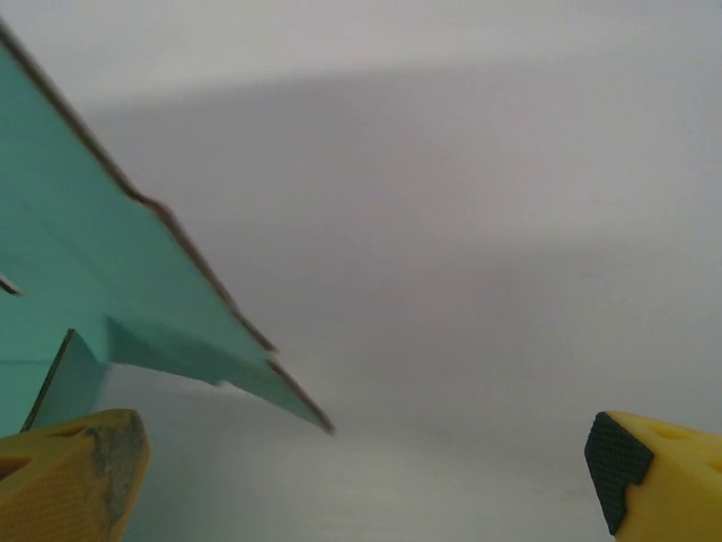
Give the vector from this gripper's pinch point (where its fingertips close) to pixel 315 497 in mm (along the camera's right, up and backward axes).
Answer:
(-19, -48, -67)

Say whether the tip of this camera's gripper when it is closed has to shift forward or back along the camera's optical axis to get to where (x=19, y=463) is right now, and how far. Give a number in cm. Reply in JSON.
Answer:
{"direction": "back", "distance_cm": 2.2}

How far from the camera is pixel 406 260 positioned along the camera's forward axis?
18.7 centimetres

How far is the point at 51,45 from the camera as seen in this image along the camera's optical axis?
10.82 inches

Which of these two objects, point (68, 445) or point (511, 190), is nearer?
point (68, 445)

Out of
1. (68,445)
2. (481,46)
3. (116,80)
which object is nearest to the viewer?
(68,445)

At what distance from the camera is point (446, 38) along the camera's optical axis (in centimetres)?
22.5

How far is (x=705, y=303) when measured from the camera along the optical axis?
162mm

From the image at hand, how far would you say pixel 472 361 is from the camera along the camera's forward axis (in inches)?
6.64

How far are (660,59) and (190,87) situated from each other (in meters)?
0.24

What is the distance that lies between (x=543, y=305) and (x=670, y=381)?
0.05 meters

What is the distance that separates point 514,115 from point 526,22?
0.06 meters

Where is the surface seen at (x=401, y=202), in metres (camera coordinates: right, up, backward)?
(0.017, 0.030, -0.197)

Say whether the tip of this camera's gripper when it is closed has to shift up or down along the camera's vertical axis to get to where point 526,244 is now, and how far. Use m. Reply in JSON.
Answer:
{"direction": "up", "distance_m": 0.046}

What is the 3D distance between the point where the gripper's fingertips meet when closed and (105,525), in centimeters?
5.2

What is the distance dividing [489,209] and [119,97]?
21.5 centimetres

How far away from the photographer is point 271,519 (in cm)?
16.1

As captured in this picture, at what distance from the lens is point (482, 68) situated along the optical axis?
0.22m

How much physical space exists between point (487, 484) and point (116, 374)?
0.16m

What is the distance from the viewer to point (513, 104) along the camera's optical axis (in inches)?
8.09

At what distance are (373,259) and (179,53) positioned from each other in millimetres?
176

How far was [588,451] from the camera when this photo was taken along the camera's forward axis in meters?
0.10

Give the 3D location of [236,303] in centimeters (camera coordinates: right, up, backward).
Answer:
(-5.6, -1.4, -19.3)

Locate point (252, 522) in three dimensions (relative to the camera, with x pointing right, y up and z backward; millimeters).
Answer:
(-41, -93, -161)

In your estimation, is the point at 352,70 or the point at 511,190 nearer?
the point at 511,190

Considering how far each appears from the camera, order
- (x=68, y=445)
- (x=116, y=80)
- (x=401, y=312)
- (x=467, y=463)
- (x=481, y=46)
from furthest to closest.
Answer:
(x=116, y=80)
(x=481, y=46)
(x=401, y=312)
(x=467, y=463)
(x=68, y=445)

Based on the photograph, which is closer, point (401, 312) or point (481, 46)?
point (401, 312)
